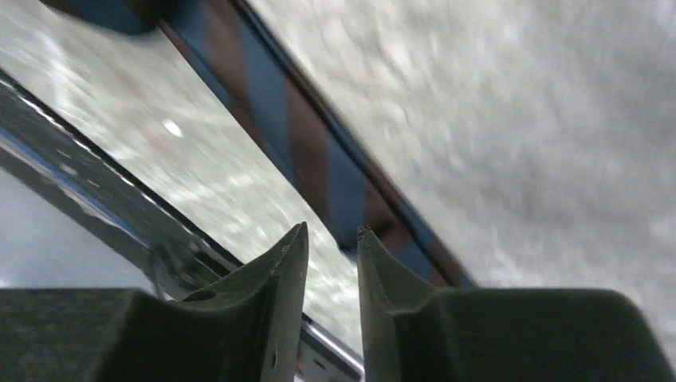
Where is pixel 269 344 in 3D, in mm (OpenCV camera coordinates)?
(-17, 34, 76)

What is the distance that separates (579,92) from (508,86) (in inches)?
1.02

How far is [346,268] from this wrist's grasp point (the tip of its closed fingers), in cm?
10.0

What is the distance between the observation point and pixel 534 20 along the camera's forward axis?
12.3 centimetres

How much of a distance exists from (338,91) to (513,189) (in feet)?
0.315

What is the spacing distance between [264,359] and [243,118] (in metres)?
0.147

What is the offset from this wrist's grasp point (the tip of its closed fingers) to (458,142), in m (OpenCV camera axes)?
(0.059, -0.041, 0.010)

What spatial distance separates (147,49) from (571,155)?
217 mm

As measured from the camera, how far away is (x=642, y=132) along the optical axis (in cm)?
13.2

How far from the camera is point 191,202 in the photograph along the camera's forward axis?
0.257m

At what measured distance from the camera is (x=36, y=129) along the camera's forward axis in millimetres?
265

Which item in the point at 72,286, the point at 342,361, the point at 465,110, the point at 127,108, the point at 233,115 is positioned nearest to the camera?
the point at 465,110

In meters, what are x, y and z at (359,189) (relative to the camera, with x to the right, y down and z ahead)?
(0.009, 0.000, 0.193)

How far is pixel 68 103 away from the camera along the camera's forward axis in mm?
236

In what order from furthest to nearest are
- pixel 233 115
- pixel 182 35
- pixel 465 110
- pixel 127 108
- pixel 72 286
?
pixel 72 286 > pixel 127 108 > pixel 233 115 > pixel 182 35 > pixel 465 110

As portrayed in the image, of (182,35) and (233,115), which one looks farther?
(233,115)

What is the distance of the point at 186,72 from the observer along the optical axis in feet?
0.615

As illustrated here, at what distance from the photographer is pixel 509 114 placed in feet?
0.475

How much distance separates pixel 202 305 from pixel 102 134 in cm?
23.9

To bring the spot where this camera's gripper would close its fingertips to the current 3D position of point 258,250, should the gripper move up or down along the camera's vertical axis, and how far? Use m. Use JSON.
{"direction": "down", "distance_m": 0.028}

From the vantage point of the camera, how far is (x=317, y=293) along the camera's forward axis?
27.2 cm

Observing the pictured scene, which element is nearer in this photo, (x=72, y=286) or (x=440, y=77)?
(x=440, y=77)

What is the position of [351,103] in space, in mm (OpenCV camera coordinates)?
(3, -41, 166)

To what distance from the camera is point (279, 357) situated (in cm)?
8.7

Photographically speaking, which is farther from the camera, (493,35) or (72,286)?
(72,286)

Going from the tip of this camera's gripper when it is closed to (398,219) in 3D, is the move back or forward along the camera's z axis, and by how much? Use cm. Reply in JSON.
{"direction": "forward", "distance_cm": 4.6}

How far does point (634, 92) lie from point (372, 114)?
0.333ft
